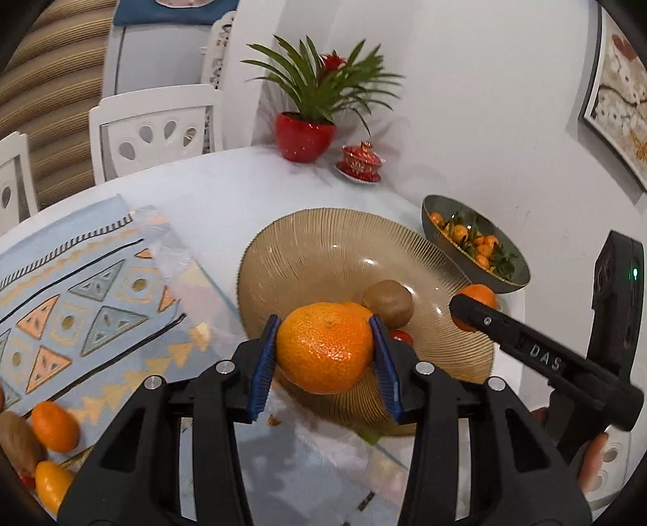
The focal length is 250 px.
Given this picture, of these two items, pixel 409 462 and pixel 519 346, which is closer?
pixel 519 346

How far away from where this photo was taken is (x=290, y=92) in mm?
472

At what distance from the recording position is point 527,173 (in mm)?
389

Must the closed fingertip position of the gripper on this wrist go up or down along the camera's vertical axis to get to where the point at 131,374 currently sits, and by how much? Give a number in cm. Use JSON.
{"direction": "down", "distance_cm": 6.3}

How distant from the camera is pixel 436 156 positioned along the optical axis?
1.702 ft

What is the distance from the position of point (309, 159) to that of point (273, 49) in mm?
318

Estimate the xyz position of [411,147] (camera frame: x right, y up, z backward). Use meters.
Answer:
(0.217, 0.277, -0.548)

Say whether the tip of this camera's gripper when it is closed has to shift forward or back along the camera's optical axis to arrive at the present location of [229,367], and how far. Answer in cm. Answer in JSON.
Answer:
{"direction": "back", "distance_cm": 5.4}

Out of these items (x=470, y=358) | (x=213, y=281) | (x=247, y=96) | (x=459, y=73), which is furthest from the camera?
(x=247, y=96)

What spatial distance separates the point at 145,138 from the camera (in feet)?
1.444

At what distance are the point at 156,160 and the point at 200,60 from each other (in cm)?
62.4

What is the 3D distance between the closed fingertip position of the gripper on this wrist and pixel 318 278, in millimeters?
164

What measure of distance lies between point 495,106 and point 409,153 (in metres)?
0.256

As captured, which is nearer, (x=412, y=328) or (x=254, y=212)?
(x=412, y=328)

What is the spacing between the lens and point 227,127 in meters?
0.653

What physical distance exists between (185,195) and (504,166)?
2.138 feet

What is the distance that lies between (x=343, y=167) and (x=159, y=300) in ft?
1.597

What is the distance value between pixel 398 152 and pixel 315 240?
42.1 cm

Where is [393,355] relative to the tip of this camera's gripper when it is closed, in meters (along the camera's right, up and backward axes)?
(0.027, -0.002, 0.043)

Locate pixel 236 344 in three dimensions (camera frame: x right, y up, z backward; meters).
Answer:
(-0.079, -0.078, -0.208)

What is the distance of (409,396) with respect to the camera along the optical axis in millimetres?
68

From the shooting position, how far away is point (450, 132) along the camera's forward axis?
47.0 centimetres

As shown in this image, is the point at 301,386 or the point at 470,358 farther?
the point at 470,358

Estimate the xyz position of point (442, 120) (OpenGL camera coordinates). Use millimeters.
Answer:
(277, 322, -467)

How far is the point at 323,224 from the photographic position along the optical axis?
30.5cm

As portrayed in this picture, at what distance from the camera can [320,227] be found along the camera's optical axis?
304 mm

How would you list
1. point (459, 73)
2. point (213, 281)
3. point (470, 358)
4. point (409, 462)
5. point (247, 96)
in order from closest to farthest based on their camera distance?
point (409, 462), point (470, 358), point (213, 281), point (459, 73), point (247, 96)
